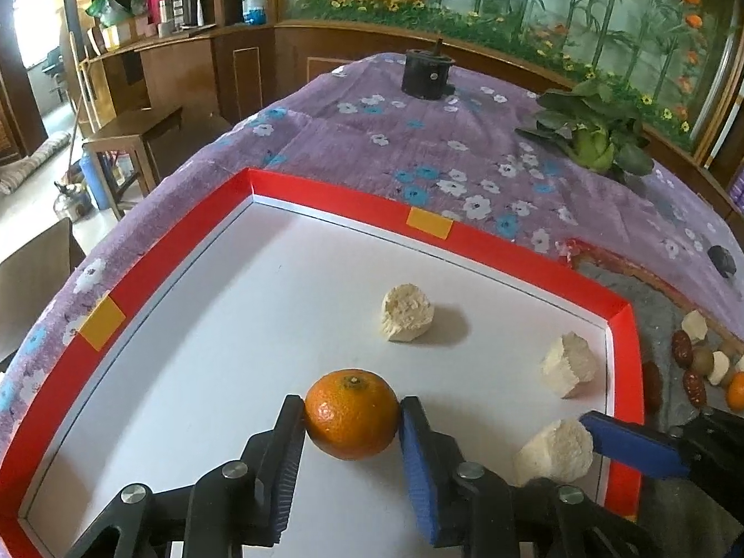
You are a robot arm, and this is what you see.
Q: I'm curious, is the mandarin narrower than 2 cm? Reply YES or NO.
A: NO
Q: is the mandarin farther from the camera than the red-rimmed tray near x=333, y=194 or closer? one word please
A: closer
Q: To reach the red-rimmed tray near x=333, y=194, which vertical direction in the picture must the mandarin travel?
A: up
